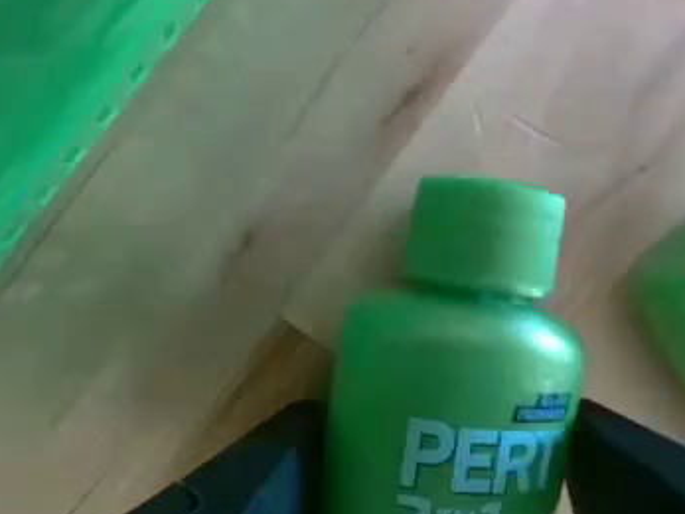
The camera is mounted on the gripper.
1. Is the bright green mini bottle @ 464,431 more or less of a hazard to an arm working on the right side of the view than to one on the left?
more
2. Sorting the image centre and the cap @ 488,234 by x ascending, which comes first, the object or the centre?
the centre
